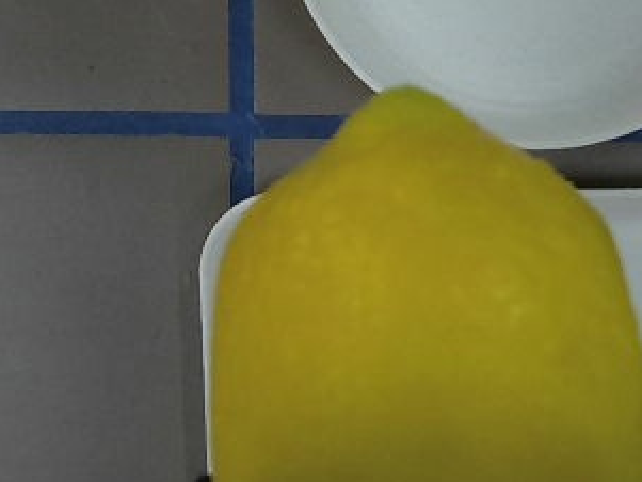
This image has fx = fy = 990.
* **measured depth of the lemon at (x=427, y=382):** 121 millimetres
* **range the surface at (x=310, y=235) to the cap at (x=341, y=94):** cap not visible
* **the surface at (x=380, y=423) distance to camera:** 122 millimetres
